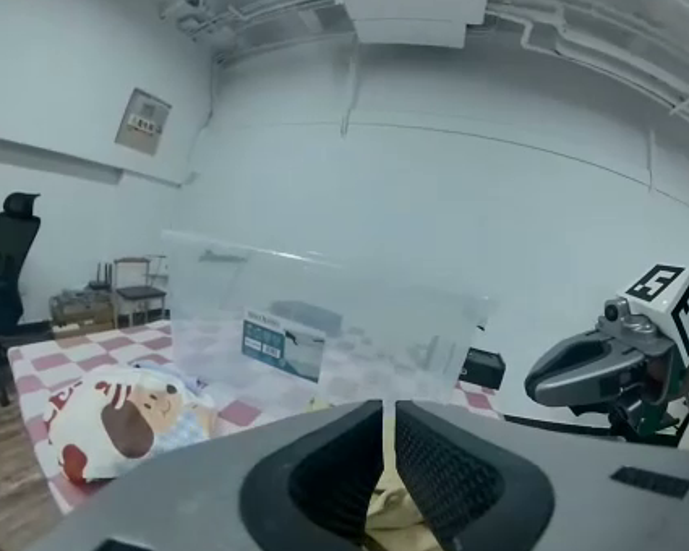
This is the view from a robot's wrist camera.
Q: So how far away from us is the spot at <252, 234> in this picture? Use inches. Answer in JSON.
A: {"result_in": 87.6}
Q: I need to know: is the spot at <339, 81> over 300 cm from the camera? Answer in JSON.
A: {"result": false}
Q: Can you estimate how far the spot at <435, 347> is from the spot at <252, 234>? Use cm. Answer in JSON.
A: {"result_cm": 219.8}
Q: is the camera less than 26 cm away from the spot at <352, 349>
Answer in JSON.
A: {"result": false}
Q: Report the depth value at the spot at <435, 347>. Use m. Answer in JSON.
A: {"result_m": 0.313}
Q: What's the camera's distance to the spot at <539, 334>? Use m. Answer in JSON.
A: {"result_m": 1.399}
